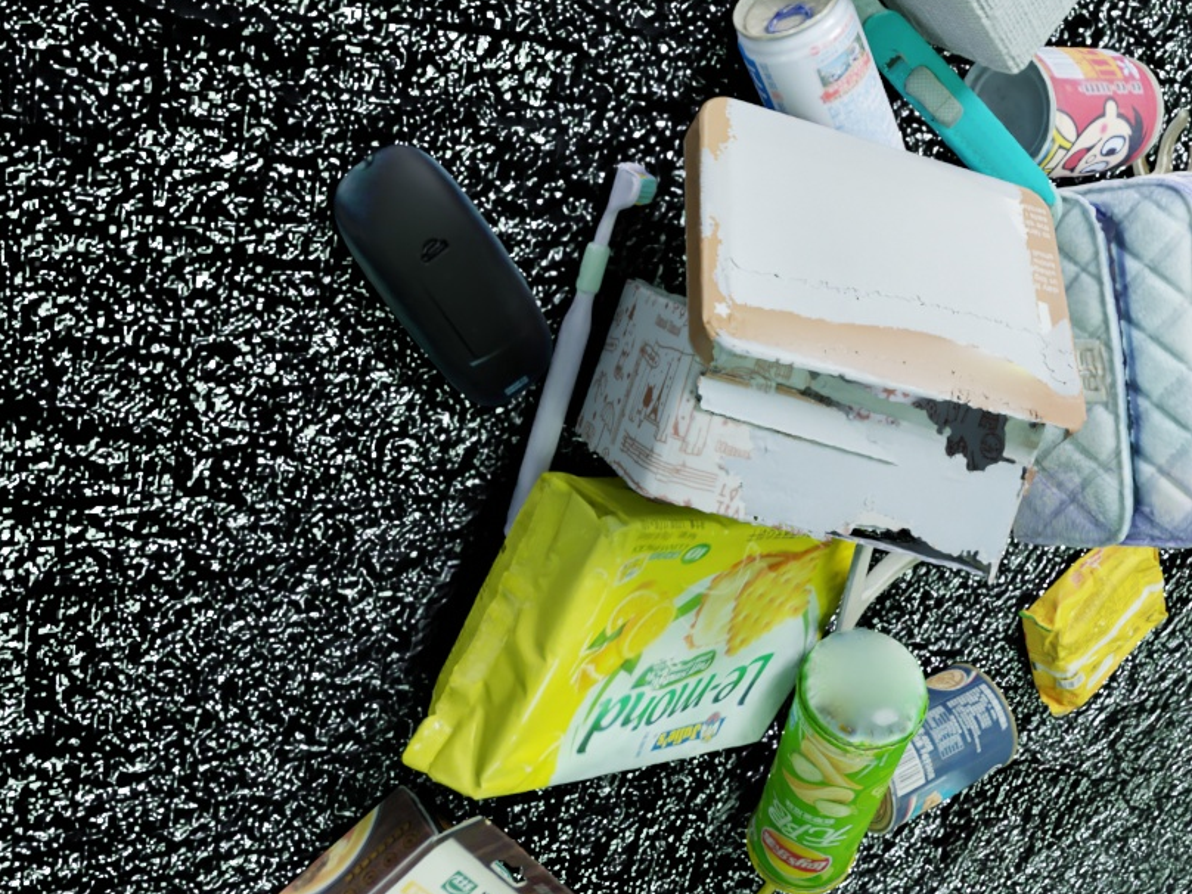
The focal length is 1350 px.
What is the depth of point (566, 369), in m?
0.61
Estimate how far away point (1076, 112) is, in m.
0.68
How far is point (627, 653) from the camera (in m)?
0.65
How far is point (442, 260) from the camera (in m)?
0.55
